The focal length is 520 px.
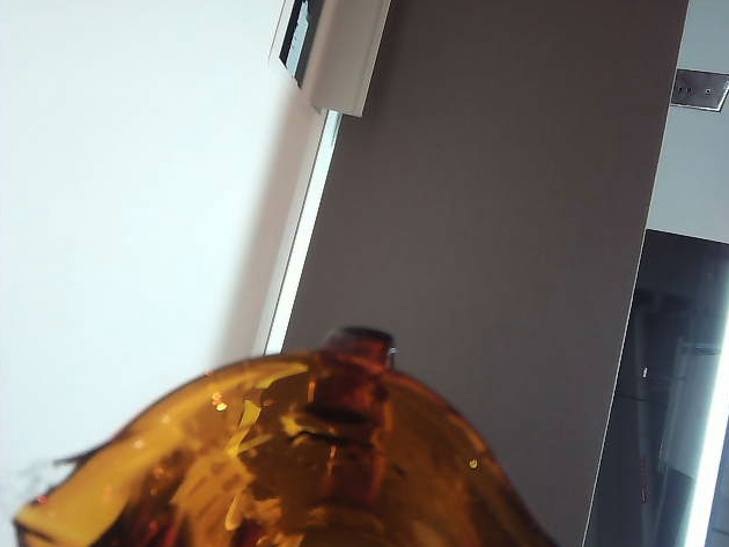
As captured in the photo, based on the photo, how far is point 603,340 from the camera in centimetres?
46.4

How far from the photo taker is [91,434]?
328mm

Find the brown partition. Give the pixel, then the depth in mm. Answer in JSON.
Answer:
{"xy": [500, 227], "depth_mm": 502}

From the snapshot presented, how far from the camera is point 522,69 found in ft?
1.708

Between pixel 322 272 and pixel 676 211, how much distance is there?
1.813 m

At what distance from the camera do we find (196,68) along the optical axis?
13.67 inches

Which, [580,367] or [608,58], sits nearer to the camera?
[580,367]

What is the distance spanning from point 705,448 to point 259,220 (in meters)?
3.953

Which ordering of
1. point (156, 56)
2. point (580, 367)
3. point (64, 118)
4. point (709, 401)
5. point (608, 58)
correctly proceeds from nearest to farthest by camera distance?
point (64, 118)
point (156, 56)
point (580, 367)
point (608, 58)
point (709, 401)

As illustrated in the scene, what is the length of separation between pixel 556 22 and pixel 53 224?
0.484 meters

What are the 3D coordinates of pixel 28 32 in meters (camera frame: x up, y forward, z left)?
(0.104, 0.228, 0.145)

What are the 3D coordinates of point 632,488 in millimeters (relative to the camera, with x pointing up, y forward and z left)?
(-1648, 4038, -2051)

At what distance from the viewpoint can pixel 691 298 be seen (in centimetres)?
376.7

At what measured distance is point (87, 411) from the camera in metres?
0.319

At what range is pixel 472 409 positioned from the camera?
0.483 metres

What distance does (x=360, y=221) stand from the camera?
1.772 ft

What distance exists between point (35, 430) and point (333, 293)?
0.978ft

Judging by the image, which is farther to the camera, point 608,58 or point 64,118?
point 608,58

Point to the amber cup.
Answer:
[294,457]
